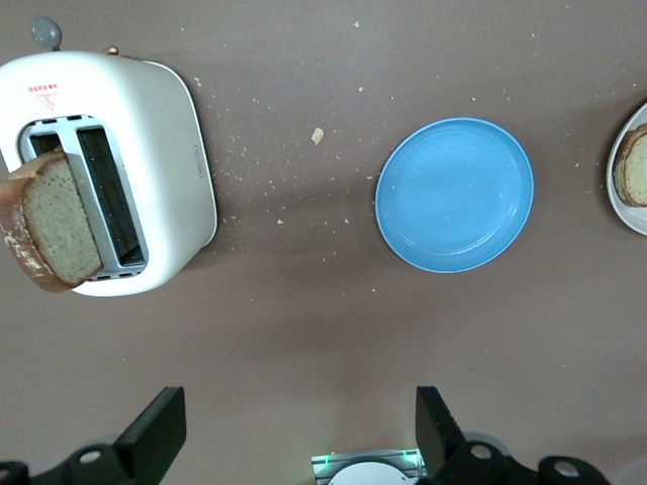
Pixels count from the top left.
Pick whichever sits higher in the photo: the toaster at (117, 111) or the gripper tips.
The toaster at (117, 111).
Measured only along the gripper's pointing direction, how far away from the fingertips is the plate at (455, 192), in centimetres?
~35.2 centimetres.
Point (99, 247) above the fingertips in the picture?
Yes.
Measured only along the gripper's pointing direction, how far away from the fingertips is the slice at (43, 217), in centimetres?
~14.6 centimetres.
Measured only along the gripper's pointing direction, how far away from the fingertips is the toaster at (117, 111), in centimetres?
~17.6 centimetres.
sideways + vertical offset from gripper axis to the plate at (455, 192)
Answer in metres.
0.176 metres to the right, 0.102 metres up.
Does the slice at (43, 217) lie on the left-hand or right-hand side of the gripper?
Left.
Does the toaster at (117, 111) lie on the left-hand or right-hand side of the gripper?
Left.
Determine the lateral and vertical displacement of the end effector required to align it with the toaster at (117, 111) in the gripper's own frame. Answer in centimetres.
16.6 centimetres to the left, 16.1 centimetres up.
